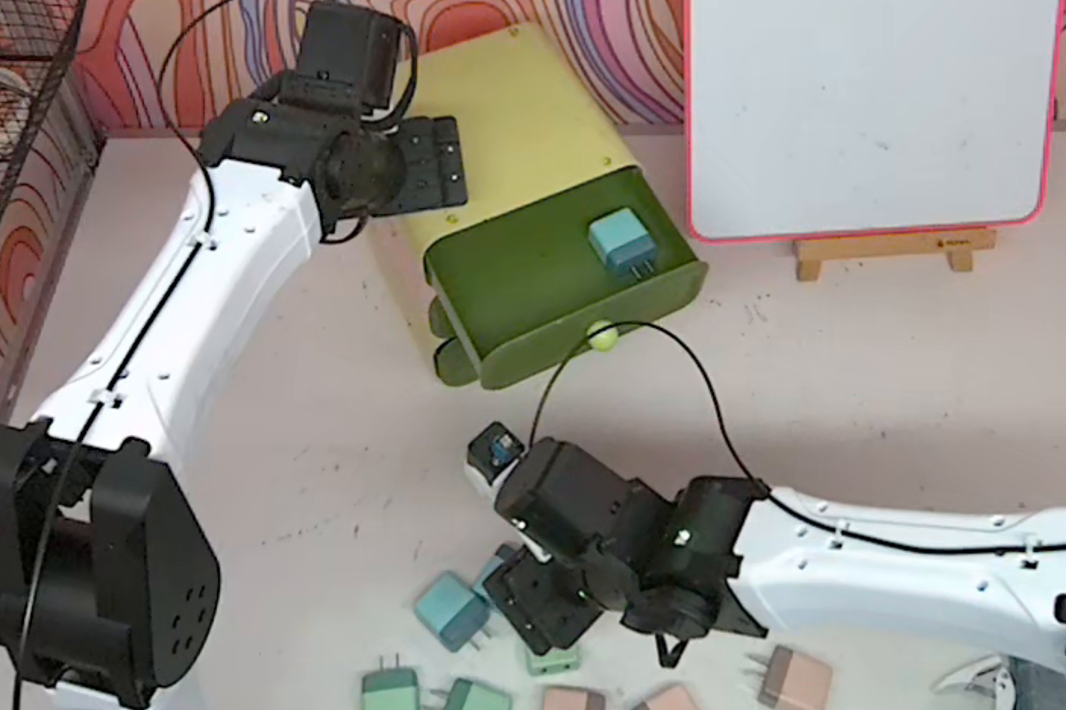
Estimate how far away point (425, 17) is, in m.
1.154
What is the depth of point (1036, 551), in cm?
49.6
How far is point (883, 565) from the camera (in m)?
0.534
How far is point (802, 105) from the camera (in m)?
1.027
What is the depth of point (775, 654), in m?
0.851
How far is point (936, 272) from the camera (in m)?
1.099
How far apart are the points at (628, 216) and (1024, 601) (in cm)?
50.1
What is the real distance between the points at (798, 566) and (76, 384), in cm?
36.0
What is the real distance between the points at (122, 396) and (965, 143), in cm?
81.5
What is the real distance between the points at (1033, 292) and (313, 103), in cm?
75.9
